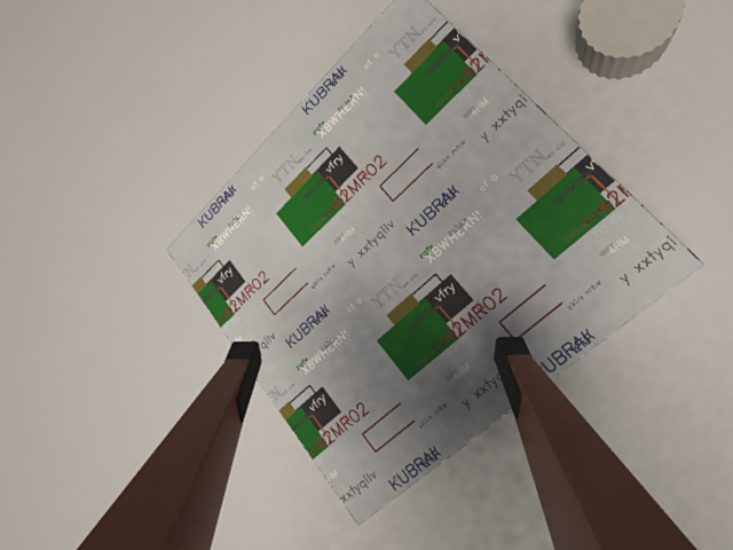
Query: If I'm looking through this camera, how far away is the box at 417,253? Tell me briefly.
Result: The box at 417,253 sits about 0.216 m away.
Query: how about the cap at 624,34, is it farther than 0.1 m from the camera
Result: Yes
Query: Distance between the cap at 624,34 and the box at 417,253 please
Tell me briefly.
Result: My estimate is 0.122 m.
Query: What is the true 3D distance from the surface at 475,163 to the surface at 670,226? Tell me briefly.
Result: It comes to 0.087 m.
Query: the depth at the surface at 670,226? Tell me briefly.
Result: I'd say 0.206 m.
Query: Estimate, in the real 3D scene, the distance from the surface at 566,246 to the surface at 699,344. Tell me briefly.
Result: About 0.071 m apart.
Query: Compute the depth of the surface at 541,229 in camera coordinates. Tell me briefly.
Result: It's about 0.198 m away.
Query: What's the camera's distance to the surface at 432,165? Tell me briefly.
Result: I'd say 0.214 m.
